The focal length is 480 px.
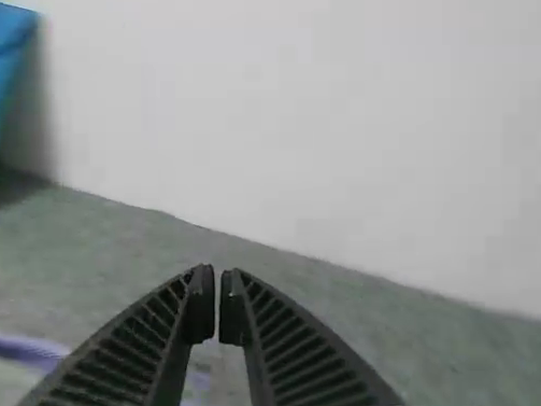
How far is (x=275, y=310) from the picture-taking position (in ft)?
0.361

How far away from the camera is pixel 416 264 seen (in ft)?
1.675

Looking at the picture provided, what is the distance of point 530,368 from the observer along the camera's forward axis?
416 millimetres

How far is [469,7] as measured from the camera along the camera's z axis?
0.394 meters

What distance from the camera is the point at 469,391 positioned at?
0.394 meters

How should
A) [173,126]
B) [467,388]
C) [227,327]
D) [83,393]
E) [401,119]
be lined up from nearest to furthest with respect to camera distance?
[83,393], [227,327], [467,388], [401,119], [173,126]

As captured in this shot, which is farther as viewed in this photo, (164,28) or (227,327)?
(164,28)

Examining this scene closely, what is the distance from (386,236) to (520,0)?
0.797 ft

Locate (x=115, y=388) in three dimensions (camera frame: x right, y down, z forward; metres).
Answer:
(-0.026, 0.031, 0.081)

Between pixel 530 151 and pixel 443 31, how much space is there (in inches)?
5.04

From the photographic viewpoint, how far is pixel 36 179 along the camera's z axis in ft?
2.022

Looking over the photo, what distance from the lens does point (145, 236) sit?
1.743 feet

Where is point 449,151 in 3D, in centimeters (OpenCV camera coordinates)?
(16.3, -4.8, 45.0)

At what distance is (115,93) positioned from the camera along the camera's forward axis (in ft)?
1.803

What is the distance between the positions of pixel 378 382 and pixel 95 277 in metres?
0.432

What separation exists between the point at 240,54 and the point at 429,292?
0.987ft

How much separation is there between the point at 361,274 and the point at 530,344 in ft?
0.516

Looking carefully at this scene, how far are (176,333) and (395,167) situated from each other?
403mm

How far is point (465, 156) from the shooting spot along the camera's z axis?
44.7 centimetres

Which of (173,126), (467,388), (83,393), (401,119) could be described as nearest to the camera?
(83,393)

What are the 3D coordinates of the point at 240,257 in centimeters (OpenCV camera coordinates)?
(-3.2, 5.8, 51.2)

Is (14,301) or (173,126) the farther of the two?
(173,126)

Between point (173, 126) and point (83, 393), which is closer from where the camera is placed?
point (83, 393)
